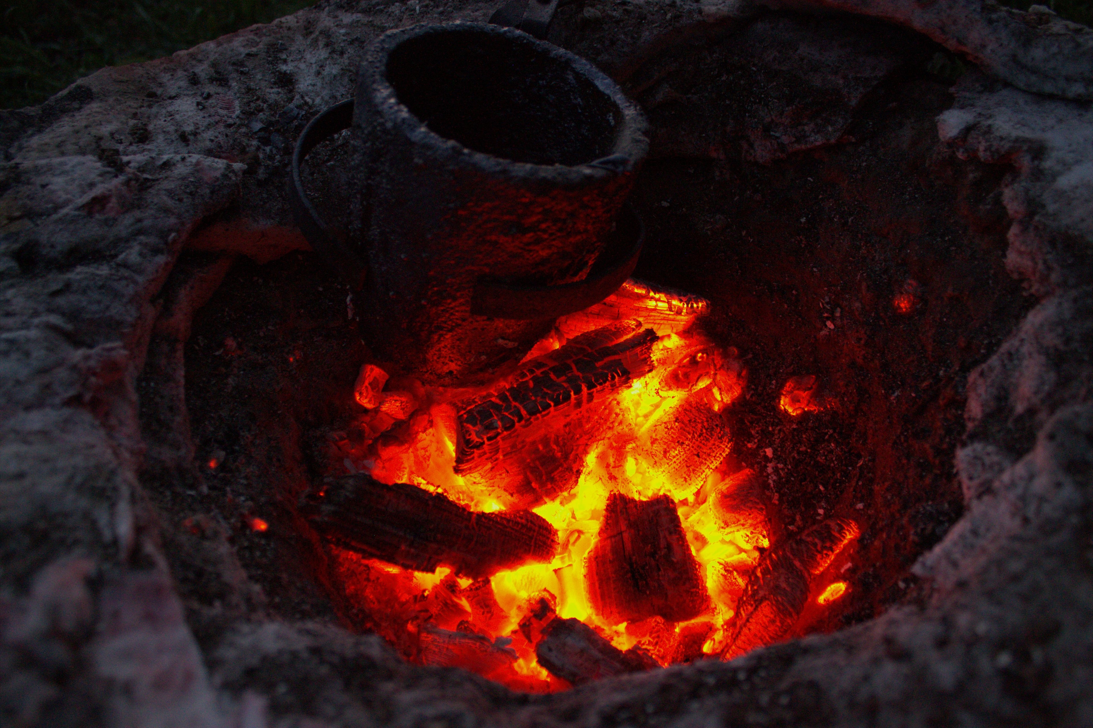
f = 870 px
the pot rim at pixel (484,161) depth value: 31.5 cm
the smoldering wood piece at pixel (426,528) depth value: 37.5 cm
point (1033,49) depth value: 39.0 cm
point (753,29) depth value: 45.4 cm
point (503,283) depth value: 34.9 cm
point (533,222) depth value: 33.1 cm
